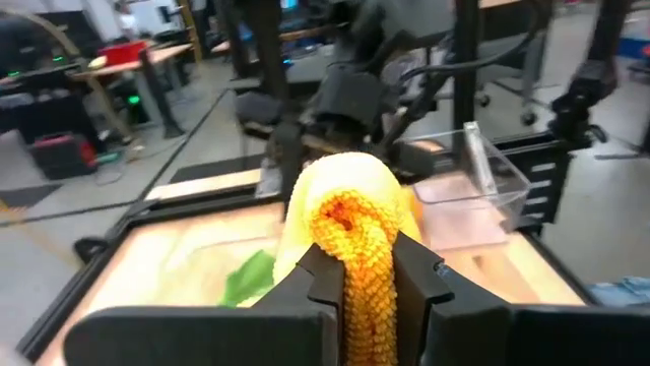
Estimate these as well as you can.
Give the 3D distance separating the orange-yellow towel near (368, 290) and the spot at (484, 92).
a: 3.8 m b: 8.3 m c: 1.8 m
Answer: a
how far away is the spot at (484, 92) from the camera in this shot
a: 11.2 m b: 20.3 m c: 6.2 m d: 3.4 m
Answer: d
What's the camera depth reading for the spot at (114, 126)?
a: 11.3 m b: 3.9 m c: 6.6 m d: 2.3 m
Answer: b
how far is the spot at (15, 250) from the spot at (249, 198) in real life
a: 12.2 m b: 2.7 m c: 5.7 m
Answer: b
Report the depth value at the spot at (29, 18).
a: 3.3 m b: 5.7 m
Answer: a
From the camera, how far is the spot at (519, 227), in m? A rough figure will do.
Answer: 0.5 m
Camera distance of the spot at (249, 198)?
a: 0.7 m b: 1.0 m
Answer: a
